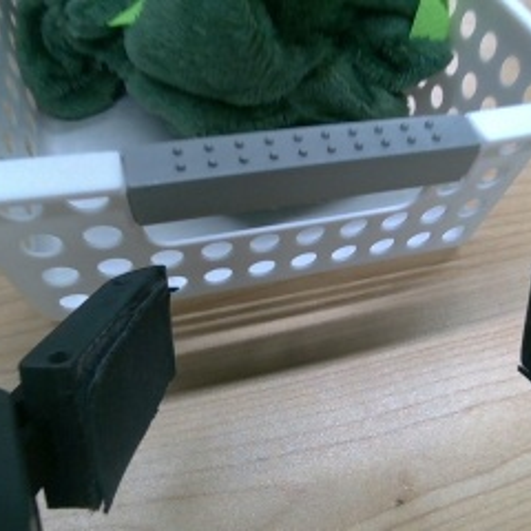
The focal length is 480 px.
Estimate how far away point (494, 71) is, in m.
0.160
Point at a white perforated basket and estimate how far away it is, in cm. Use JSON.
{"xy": [346, 193], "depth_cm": 11.3}
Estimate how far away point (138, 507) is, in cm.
12.7
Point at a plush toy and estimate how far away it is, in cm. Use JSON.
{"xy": [231, 65], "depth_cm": 12.8}
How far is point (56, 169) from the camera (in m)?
0.093
